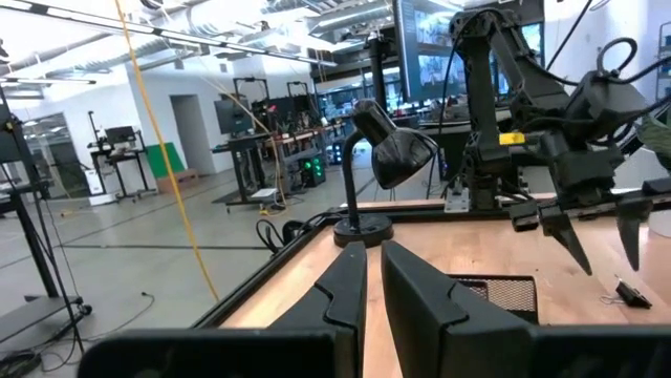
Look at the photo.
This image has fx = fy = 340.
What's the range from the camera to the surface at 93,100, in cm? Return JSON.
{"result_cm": 575.9}
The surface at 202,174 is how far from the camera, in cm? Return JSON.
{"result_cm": 647.2}
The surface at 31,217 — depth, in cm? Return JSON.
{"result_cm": 240.1}
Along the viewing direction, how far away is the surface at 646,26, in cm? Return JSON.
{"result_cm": 435.5}
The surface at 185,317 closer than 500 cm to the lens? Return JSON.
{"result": true}
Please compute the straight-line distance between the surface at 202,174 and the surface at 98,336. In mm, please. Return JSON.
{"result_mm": 4665}
